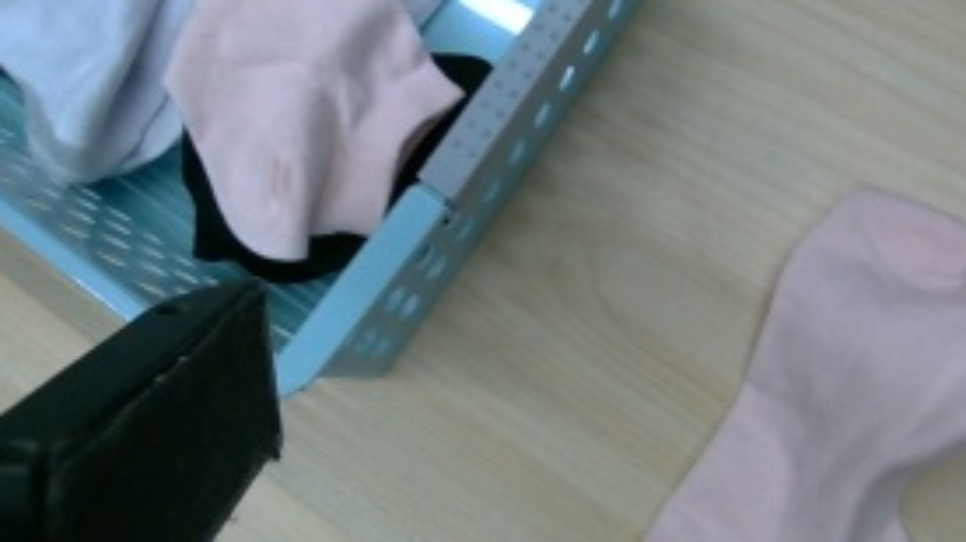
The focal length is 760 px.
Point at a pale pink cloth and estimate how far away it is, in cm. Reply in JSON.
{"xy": [306, 85], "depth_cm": 24.2}
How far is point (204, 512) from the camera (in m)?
0.073
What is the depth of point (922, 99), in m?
0.259
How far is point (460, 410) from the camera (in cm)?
25.2
